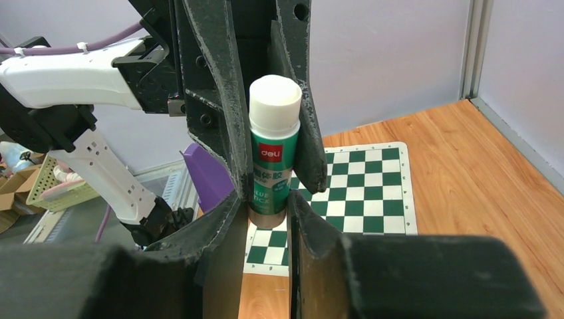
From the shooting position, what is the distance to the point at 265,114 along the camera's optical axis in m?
0.092

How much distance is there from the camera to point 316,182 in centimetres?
10.3

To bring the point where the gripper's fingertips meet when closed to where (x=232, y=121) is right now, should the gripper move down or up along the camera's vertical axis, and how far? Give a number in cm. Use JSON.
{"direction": "up", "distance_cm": 3.1}

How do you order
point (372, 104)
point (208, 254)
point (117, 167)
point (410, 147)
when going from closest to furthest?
point (208, 254), point (117, 167), point (410, 147), point (372, 104)

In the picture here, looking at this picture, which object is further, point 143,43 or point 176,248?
point 143,43

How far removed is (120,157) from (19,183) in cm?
235.8

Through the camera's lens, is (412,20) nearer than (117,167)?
No

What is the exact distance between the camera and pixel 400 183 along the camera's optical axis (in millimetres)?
587

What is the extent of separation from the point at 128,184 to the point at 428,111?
691 mm

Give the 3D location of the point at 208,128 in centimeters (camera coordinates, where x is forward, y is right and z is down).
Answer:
(15.4, -3.8, -1.6)

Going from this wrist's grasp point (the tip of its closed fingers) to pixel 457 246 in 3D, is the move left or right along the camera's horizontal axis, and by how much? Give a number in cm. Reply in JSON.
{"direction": "right", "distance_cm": 2.7}

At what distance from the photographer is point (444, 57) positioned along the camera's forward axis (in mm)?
681

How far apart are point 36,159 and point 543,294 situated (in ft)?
11.348

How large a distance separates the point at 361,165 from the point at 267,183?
57.2 centimetres

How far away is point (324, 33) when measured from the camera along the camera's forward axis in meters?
0.640

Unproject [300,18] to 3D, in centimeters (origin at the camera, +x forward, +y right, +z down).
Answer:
(12.8, 1.0, -6.3)

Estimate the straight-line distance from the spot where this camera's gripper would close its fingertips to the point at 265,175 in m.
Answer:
0.039

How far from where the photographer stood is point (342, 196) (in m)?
0.609

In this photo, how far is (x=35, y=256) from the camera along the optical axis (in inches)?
1.30

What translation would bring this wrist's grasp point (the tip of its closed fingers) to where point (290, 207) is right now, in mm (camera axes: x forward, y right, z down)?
(-33, 11, 2)

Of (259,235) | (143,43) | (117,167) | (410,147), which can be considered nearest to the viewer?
(143,43)

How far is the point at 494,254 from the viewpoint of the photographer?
32 mm

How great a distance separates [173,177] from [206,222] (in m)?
0.800

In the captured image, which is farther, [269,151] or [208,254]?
[269,151]

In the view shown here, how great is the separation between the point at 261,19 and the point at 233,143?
0.082 m

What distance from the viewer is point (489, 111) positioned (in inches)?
25.81

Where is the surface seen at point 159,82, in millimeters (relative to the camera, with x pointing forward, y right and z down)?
(247, -104, -66)
